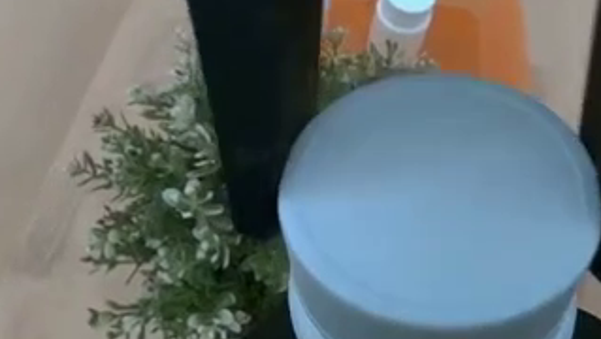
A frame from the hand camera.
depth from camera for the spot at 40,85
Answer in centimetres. 46.1 centimetres from the camera.
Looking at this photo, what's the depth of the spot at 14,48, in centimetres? 47.1 centimetres.
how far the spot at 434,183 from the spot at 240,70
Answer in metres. Estimated: 0.023 metres.
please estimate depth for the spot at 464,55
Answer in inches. Roughly 18.7 inches.
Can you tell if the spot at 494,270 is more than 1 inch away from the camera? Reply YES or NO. YES
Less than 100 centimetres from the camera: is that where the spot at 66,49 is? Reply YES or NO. YES
